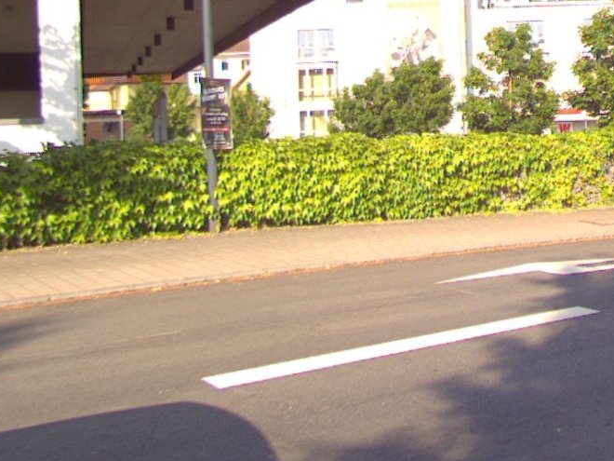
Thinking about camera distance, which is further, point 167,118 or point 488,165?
point 167,118

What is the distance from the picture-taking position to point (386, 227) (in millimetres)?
11842

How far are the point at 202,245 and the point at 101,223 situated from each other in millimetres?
1300

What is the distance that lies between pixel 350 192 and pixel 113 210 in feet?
9.69

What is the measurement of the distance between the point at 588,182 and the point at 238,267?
6977 mm

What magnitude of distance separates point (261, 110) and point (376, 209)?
5766 centimetres

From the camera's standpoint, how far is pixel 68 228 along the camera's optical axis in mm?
11212

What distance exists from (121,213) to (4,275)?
237cm

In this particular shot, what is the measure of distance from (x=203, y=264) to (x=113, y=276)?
851 mm

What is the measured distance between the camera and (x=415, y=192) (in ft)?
41.9

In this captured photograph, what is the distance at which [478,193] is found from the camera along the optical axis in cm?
1315

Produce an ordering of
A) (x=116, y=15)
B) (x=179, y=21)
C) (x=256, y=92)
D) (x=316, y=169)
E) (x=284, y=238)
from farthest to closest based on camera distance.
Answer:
(x=256, y=92) → (x=179, y=21) → (x=116, y=15) → (x=316, y=169) → (x=284, y=238)

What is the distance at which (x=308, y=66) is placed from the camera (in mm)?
80393

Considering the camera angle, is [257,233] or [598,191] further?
[598,191]

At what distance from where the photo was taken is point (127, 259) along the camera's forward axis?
9.97 metres

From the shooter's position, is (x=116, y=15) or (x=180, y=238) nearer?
(x=180, y=238)

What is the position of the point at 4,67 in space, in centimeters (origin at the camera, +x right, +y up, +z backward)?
(-586, 316, -1958)

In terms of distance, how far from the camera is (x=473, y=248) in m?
10.2

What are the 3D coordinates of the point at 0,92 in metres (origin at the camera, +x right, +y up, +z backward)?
(-5.55, 2.51, -18.43)

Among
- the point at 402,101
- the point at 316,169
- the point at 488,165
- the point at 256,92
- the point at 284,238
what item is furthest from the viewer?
the point at 256,92

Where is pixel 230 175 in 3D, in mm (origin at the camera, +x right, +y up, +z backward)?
(-919, 677, -11992)

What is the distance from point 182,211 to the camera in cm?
1180

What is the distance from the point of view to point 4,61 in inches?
770
